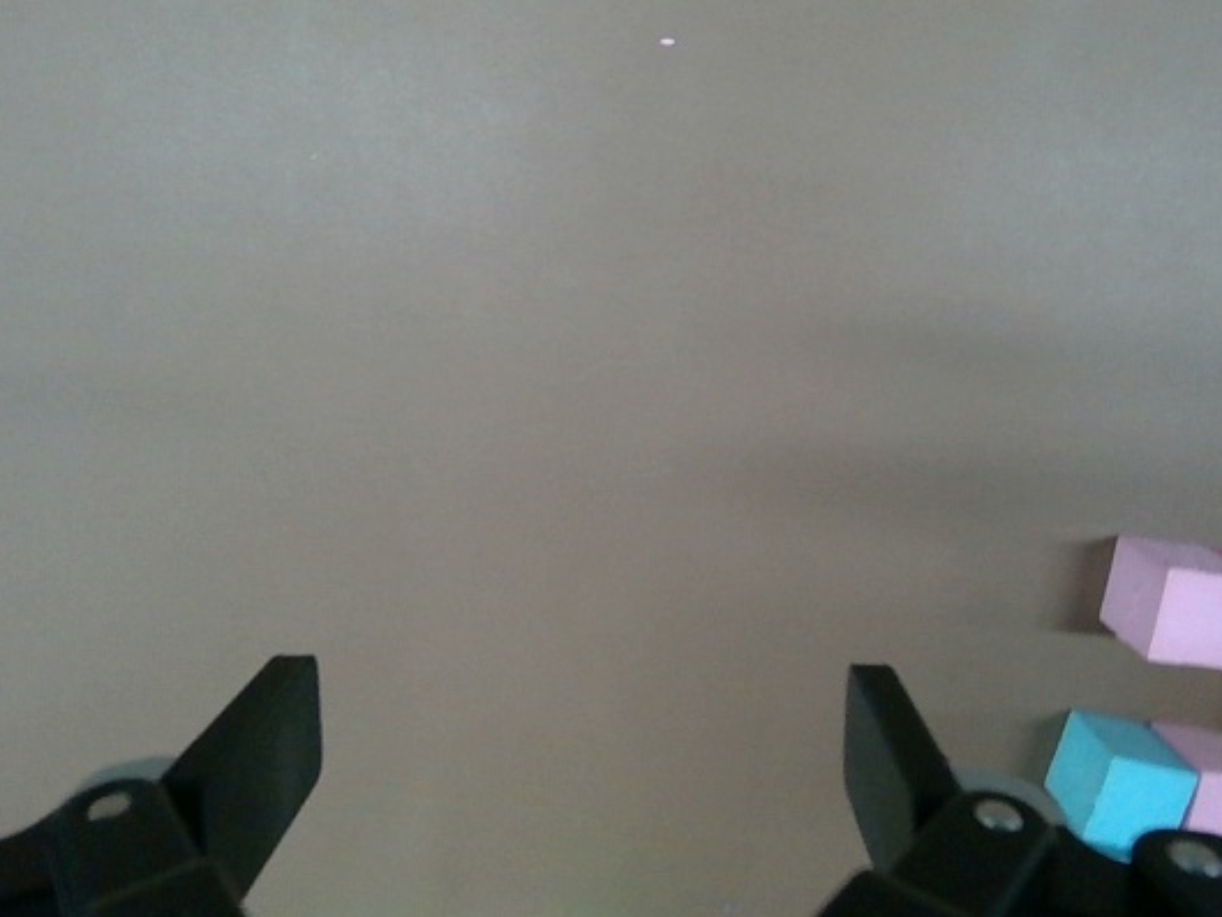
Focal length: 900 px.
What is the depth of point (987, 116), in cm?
55.7
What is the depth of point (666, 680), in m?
0.626
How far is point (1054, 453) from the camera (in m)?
0.594
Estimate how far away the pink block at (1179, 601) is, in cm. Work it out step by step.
Actual size ~ 8.0 cm
Edges: (1166, 662), (1193, 545)
Size in the image = sqrt((1193 - 1166)**2 + (662 - 545)**2) = 120 px
Depth = focal length * actual size / size in the image = 900 * 8.0 / 120 = 60.0 cm
